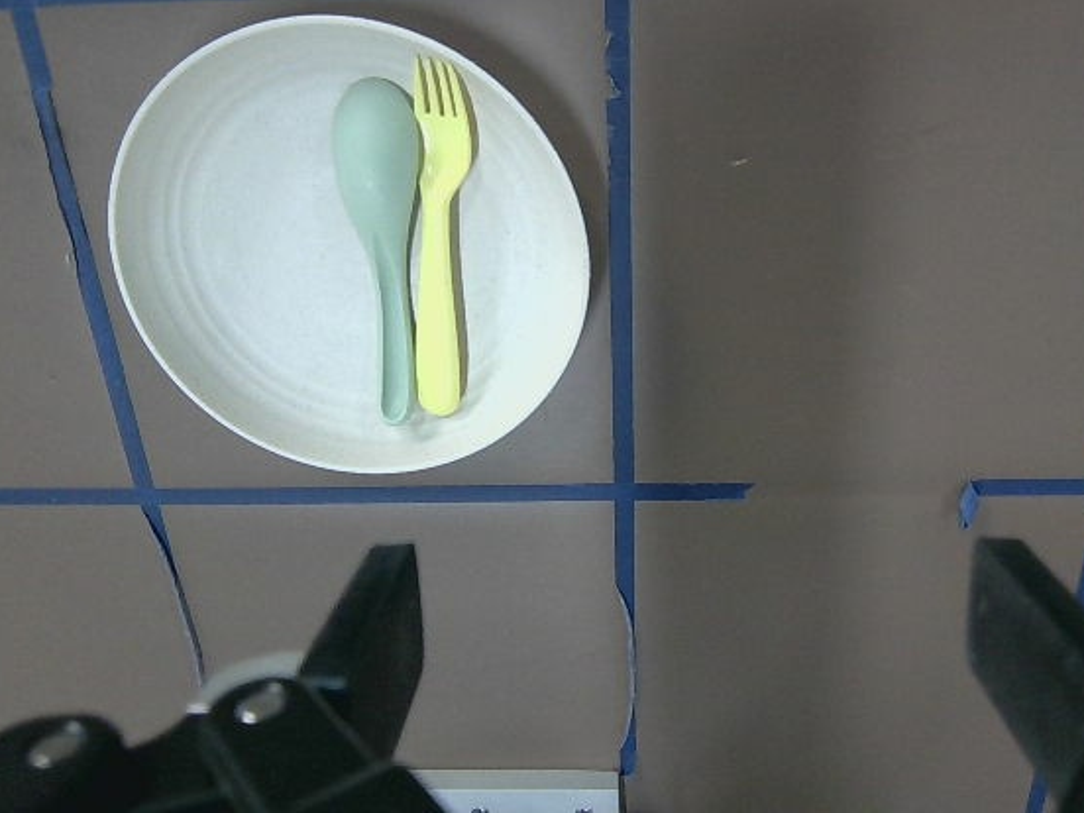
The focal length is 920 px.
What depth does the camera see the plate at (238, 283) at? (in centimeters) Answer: 40.6 centimeters
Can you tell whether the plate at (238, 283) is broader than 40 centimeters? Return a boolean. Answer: false
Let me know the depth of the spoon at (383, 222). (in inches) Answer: 15.0 inches
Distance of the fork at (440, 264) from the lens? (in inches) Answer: 15.5 inches
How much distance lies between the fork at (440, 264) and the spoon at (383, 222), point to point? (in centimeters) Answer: 2.9 centimeters
